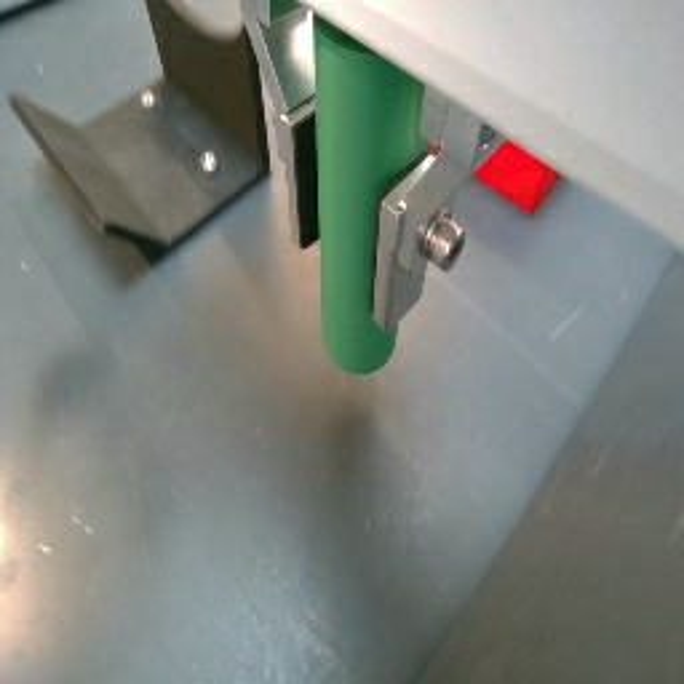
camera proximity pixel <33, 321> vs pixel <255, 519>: pixel <255, 519>
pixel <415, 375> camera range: 0.206 meters
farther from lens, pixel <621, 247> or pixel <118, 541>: pixel <621, 247>
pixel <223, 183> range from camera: 0.260 meters
